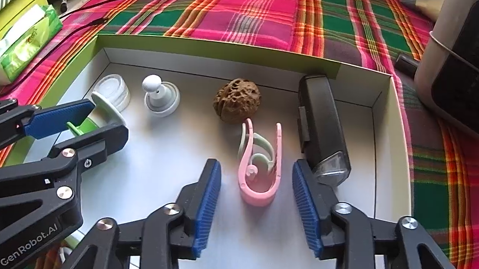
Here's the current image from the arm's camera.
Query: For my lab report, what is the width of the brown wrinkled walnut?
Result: The brown wrinkled walnut: about 2.8 centimetres.
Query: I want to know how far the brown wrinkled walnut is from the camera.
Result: 13.0 centimetres.
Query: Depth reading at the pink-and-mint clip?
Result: I'd estimate 11.1 centimetres.
